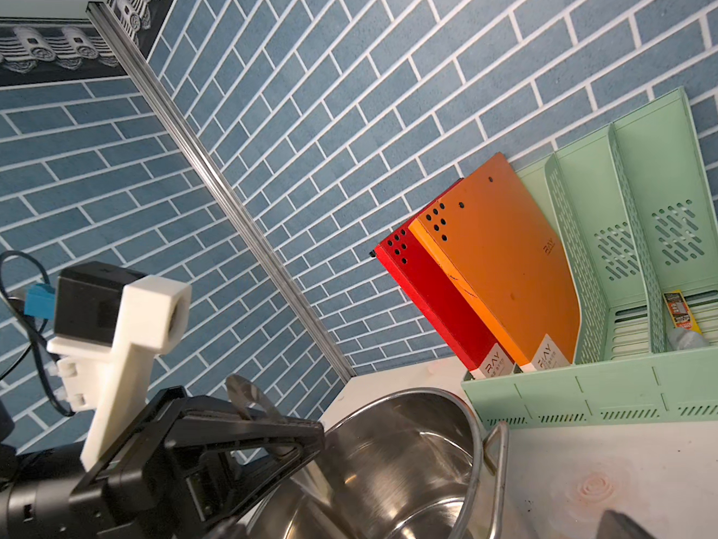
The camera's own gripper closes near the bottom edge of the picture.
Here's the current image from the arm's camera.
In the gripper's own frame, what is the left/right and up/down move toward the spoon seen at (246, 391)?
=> 0.104 metres to the left, 0.046 metres down
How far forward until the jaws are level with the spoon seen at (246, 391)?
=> 0.118 metres
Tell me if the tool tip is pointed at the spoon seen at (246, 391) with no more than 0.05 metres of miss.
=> No
